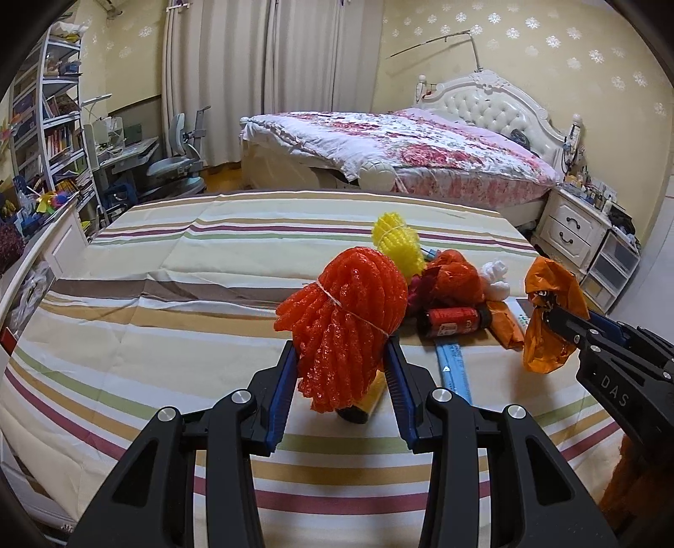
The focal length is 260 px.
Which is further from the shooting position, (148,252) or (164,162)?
(164,162)

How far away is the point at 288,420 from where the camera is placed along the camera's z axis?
148mm

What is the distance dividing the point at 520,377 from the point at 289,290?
22.6 cm

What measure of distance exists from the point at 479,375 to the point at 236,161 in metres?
2.965

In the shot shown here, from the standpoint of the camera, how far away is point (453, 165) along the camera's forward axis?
0.762 meters

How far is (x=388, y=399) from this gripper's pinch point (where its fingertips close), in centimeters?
6.5

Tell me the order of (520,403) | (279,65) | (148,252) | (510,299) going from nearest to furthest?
(520,403), (510,299), (148,252), (279,65)

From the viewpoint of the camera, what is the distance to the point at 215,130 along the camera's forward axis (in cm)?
209.2

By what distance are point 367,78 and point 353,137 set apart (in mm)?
2675

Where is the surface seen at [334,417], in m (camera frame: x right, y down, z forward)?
(-0.004, 0.087, 0.152)

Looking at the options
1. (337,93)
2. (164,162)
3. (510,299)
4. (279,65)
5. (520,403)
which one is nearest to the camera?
(520,403)

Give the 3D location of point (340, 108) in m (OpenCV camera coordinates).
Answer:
(0.001, -2.086, 2.589)

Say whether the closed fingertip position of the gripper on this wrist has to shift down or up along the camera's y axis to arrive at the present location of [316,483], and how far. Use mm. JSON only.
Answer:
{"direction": "down", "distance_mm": 82}

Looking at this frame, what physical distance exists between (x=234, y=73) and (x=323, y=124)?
1.833 metres

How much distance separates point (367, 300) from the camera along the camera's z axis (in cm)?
10.2

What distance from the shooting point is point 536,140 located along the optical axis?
1.434 metres

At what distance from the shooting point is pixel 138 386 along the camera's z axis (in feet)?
0.473

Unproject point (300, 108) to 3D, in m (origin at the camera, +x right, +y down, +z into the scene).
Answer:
(-0.444, -1.946, 2.372)

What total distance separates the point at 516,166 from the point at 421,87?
205.7cm

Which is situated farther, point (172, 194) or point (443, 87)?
point (443, 87)

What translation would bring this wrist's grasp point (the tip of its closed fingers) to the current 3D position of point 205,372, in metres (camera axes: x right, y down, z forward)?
(-0.101, 0.032, 0.036)

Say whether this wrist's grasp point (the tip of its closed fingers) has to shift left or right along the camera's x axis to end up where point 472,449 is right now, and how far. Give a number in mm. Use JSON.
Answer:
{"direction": "right", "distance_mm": 34}

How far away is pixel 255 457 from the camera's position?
126mm

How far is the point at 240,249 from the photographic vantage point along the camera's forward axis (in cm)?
28.5

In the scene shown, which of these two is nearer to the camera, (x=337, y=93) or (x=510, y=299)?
(x=510, y=299)

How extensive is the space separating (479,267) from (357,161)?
17.90 inches

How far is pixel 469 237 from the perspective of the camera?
33.7 centimetres
